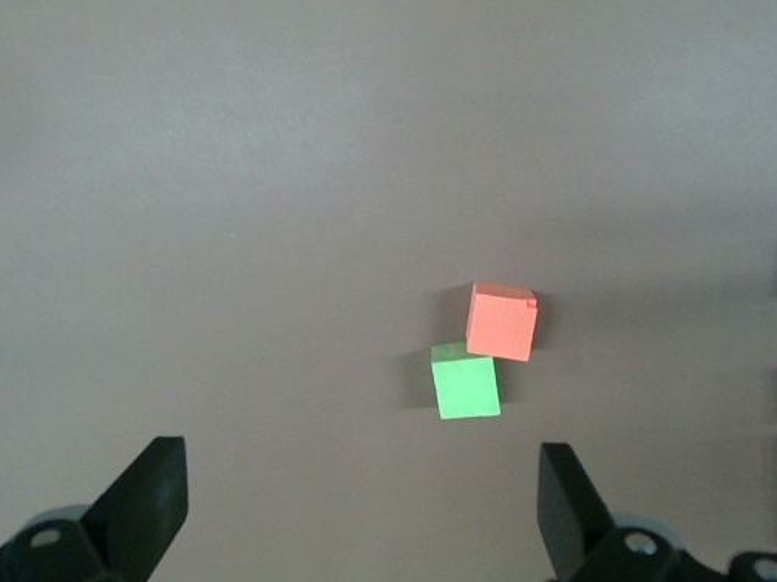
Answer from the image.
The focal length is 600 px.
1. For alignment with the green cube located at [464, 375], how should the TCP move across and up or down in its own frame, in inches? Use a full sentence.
To line the gripper up with the green cube located at [464, 375] in its own frame, it should move 2.8 inches right and 4.0 inches down.
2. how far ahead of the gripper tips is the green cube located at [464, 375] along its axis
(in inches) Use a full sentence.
The gripper's remaining advance to be level with the green cube located at [464, 375] is 16.4 inches.
